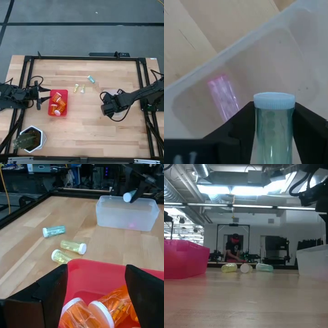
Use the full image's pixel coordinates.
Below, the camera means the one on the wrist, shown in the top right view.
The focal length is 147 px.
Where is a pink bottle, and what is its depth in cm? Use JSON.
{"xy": [223, 96], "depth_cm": 17.2}
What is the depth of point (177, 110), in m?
0.16
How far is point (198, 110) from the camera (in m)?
0.17
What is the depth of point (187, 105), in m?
0.16
